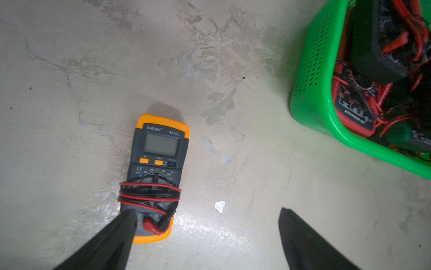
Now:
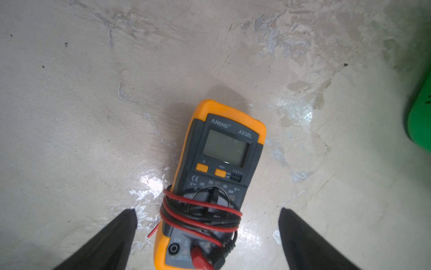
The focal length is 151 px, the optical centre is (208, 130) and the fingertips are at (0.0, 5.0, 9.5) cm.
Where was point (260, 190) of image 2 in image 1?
[199, 174]
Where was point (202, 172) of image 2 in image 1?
[144, 163]
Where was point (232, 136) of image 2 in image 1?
[165, 136]
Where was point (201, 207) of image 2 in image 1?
[147, 188]
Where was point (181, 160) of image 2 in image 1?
[129, 158]
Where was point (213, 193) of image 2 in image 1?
[154, 177]
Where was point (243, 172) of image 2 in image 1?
[176, 159]
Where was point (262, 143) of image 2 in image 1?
[187, 137]
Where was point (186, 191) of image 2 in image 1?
[134, 178]
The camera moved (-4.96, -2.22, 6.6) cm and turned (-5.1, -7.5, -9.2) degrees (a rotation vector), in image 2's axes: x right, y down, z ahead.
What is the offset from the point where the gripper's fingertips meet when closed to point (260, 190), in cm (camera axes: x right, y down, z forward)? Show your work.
Same point in image 1: (199, 174)
Lens distortion: small
With the camera's turn undone = (199, 174) rotated by (5.1, 7.5, 9.2) degrees = (213, 159)
Disparity in x = 213 − 260 = -47 px
Pixels from centre = 213 − 208 = 5 px
Depth = (focal length × move right − pixels from centre × move ahead) ÷ disparity = (151 × (-4.96) − 5 × 6.6) ÷ (-47) = (-748.96 − 33) ÷ (-47) = -781.96 ÷ (-47) = 16.6 cm
Right of the camera ≈ 5.8 cm
Down from the camera ≈ 6.1 cm
Offset = (right, down, depth) − fingertips = (5.8, 6.1, 16.6) − (0.0, 5.0, 9.5) = (5.8, 1.1, 7.1) cm
Between the fingers? no
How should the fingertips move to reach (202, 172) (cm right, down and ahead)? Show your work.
Same point in image 1: (144, 163)
Lens distortion: small
With the camera's turn undone = (144, 163) rotated by (5.1, 7.5, 9.2) degrees = (164, 140)
Disparity in x = 164 − 202 = -38 px
Pixels from centre = 164 − 208 = -44 px
Depth = (focal length × move right − pixels from centre × move ahead) ÷ disparity = (151 × (-4.96) − (-44) × 6.6) ÷ (-38) = (-748.96 − (-290.4)) ÷ (-38) = -458.56 ÷ (-38) = 12.1 cm
Right of the camera ≈ -0.5 cm
Down from the camera ≈ 3.1 cm
Offset = (right, down, depth) − fingertips = (-0.5, 3.1, 12.1) − (0.0, 5.0, 9.5) = (-0.5, -1.9, 2.6) cm
Between the fingers? no
